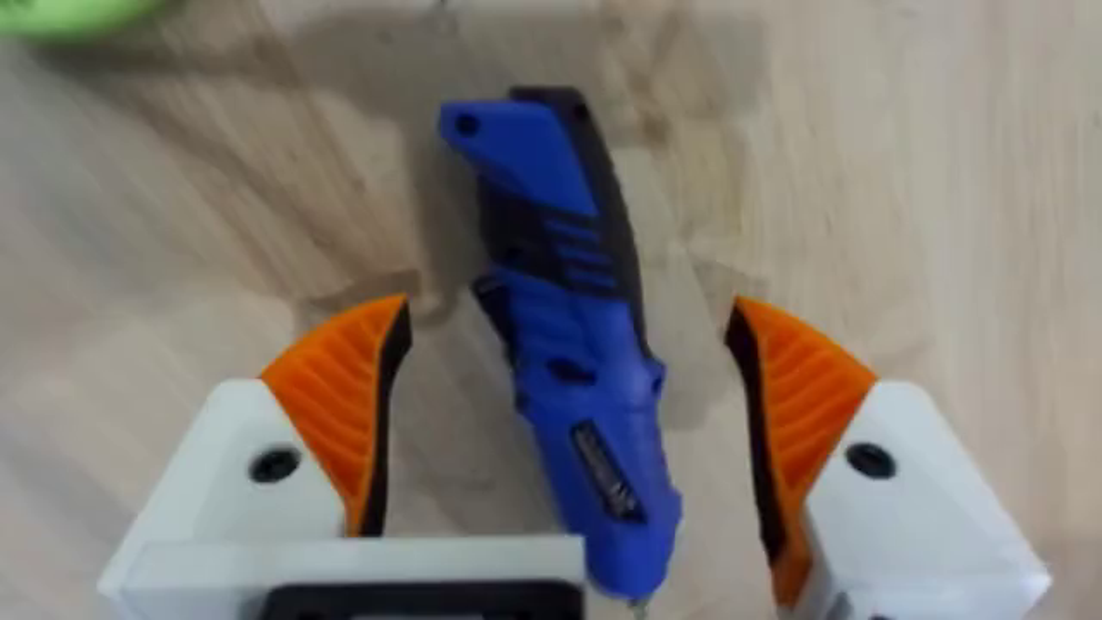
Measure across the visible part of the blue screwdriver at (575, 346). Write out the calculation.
Physical size ≈ 4.7 cm
Opposite edges: (509, 363), (644, 330)
Apparent size = √((644 - 509)² + (363 - 330)²) = 139 px
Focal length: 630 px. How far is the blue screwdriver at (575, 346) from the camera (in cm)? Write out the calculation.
Depth = focal length × physical size / apparent size = 630 × 4.7 / 139 = 21.3 cm
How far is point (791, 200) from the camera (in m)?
0.247
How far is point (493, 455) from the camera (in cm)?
26.3
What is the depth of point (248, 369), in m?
0.225
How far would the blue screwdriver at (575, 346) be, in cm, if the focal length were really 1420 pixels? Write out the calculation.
Depth = focal length × physical size / apparent size = 1420 × 4.7 / 139 = 48.0 cm
